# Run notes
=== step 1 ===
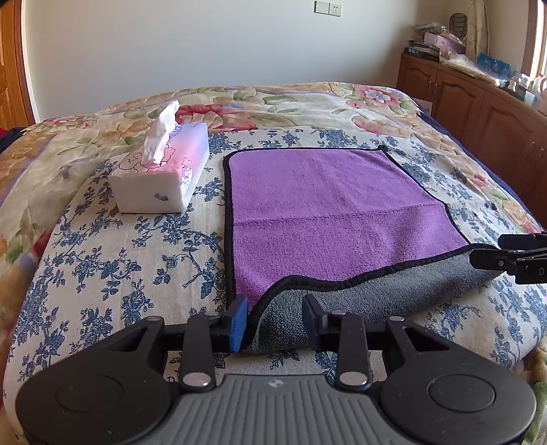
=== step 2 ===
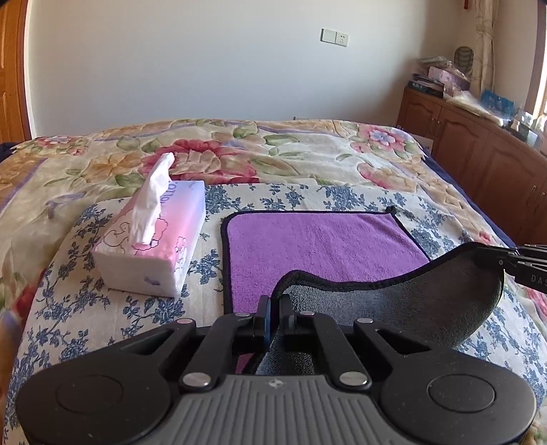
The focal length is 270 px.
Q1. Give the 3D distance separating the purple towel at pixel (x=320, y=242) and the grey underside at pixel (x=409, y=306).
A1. 16.2 cm

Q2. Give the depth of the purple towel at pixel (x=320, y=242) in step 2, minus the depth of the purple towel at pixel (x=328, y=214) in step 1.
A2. 5.3 cm

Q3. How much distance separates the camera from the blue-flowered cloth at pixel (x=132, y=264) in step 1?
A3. 22.0 cm

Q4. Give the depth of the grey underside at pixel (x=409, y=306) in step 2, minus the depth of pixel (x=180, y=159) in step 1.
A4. -8.4 cm

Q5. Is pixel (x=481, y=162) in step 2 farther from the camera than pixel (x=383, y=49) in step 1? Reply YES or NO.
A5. NO

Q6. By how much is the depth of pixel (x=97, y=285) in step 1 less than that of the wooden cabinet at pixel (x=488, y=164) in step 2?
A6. 74.2 cm

